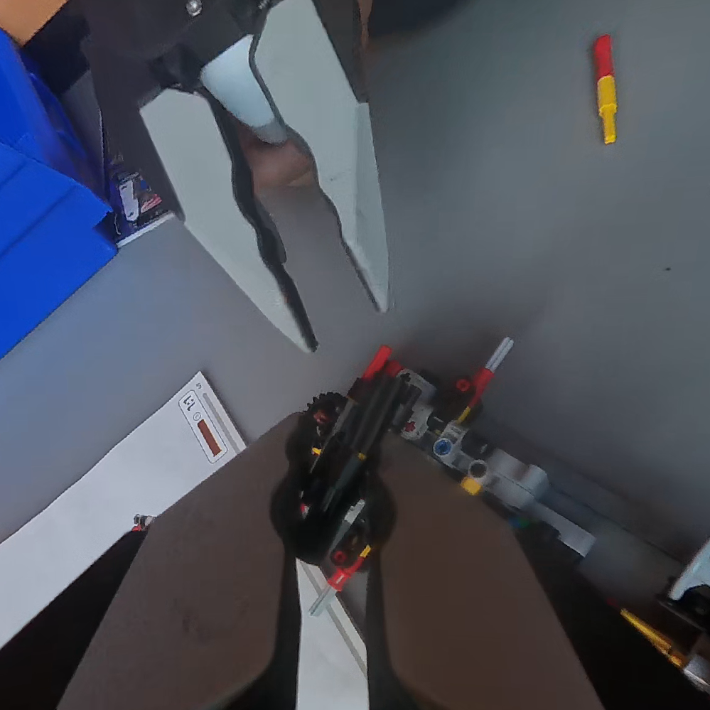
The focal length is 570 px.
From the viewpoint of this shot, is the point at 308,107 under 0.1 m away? nope
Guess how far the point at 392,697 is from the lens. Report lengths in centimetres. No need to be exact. 6
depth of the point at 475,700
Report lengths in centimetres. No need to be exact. 6
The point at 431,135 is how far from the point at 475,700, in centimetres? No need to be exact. 30
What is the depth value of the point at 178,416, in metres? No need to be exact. 0.30
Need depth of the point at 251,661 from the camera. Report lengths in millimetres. 66
